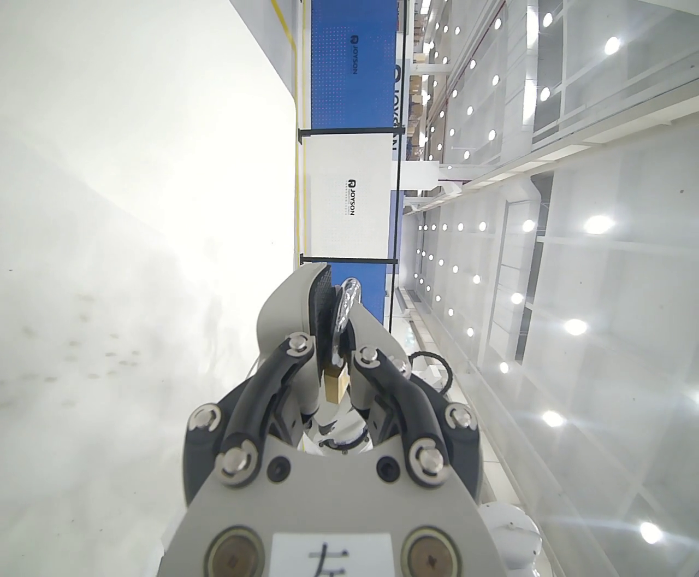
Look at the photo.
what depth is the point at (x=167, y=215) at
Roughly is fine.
0.2 metres.

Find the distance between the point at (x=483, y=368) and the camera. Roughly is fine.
5.7 metres.

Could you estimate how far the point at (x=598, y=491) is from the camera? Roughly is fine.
3.3 metres.

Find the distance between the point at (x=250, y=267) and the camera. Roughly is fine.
0.4 metres.

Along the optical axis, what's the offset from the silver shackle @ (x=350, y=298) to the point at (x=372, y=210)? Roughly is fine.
2.7 metres.

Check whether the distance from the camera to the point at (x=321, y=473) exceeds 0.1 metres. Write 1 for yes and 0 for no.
0

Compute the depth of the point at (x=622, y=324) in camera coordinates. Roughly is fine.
3.3 metres.

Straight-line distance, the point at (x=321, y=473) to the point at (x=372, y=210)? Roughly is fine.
2.9 metres.

